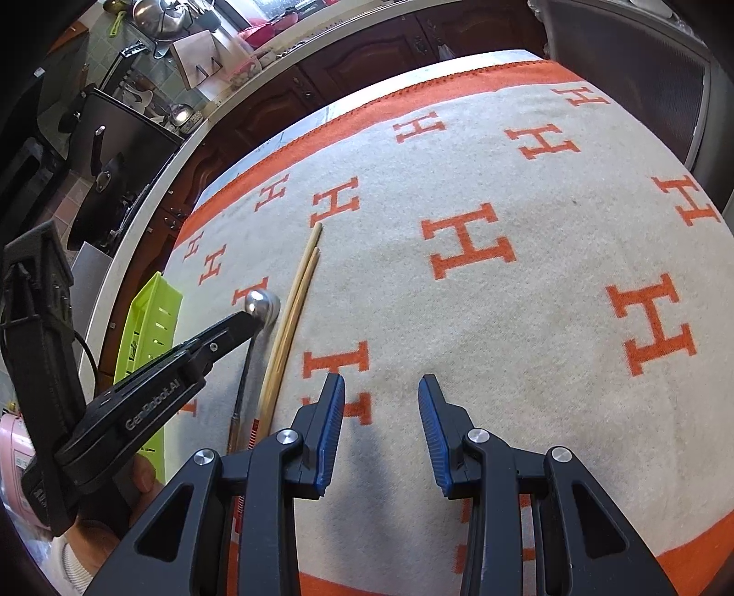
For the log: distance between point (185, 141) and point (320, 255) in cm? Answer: 90.1
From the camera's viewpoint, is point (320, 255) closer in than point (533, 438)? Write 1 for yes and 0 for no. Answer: 0
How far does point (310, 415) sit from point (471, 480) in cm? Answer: 5.7
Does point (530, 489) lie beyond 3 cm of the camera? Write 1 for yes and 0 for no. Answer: 1
